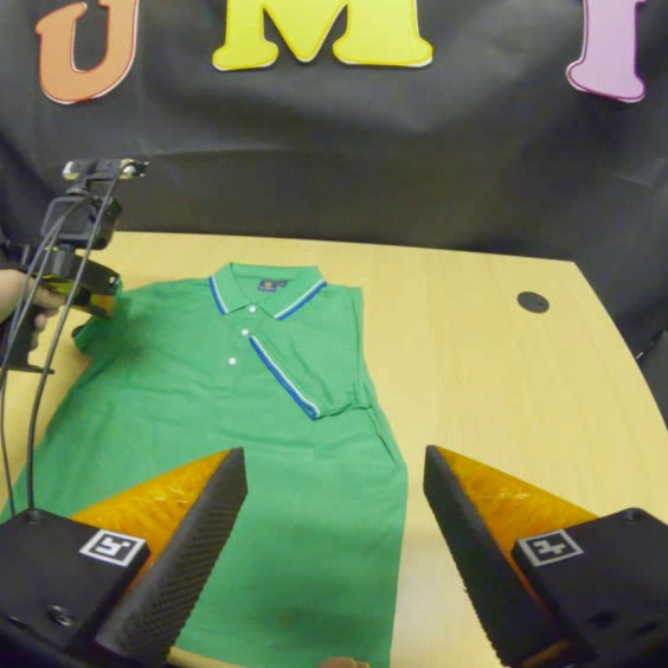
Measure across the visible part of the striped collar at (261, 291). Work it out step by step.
True span ≈ 16.2 cm
Edge pixels: (209, 289), (315, 294)
Apparent span = sqrt((315 - 209)^2 + (294 - 289)^2) = 106 px
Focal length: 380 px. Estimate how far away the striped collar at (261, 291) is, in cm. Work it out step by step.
Distance = focal length * true span / apparent span = 380 * 16.2 / 106 = 58.1 cm
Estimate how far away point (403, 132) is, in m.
0.542
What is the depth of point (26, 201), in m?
0.701
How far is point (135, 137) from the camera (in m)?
0.594
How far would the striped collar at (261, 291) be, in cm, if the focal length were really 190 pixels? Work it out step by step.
Distance = focal length * true span / apparent span = 190 * 16.2 / 106 = 29.0 cm
